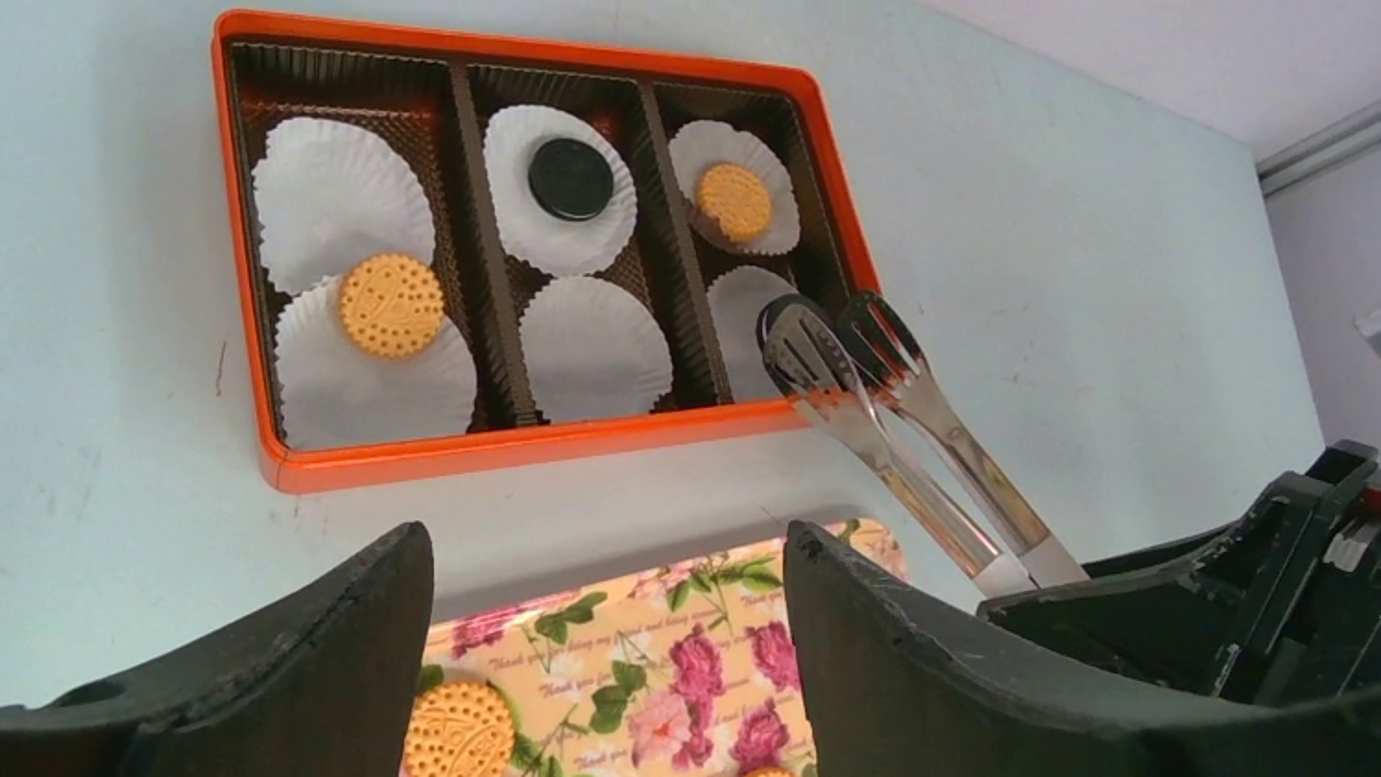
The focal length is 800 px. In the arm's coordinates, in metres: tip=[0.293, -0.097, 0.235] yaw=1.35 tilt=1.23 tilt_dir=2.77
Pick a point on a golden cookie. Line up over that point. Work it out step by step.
Golden cookie: pixel (462, 720)
Going straight down, the gripper lands at: (411, 636)
Error right in the picture ≈ 0.021 m
Error up in the picture ≈ -0.035 m
Picture right, in the arm's axes = (cos(yaw), sin(yaw)) = (cos(1.35), sin(1.35)) = (0.219, 0.976)
Picture up, in the arm's axes = (-sin(yaw), cos(yaw)) = (-0.976, 0.219)
Move = error right · picture right + error up · picture up = 0.021 · (0.219, 0.976) + (-0.035) · (-0.976, 0.219) = (0.039, 0.013) m
Target = tip + move = (0.293, -0.097) + (0.039, 0.013) = (0.332, -0.084) m
Length of the move = √(0.039² + 0.013²) = 0.041 m
Lined up before the move (within 0.02 m)? 0.041 ≥ 0.02, so no
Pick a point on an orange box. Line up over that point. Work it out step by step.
Orange box: pixel (689, 87)
Going straight down, the gripper lands at: (411, 636)
Error right in the picture ≈ 0.118 m
Error up in the picture ≈ 0.293 m
Picture right, in the arm's axes = (cos(yaw), sin(yaw)) = (cos(1.35), sin(1.35)) = (0.219, 0.976)
Picture up, in the arm's axes = (-sin(yaw), cos(yaw)) = (-0.976, 0.219)
Move = error right · picture right + error up · picture up = 0.118 · (0.219, 0.976) + 0.293 · (-0.976, 0.219) = (-0.260, 0.179) m
Target = tip + move = (0.293, -0.097) + (-0.260, 0.179) = (0.033, 0.082) m
Length of the move = √((-0.260)² + 0.179²) = 0.316 m
Lined up before the move (within 0.02 m)? 0.316 ≥ 0.02, so no
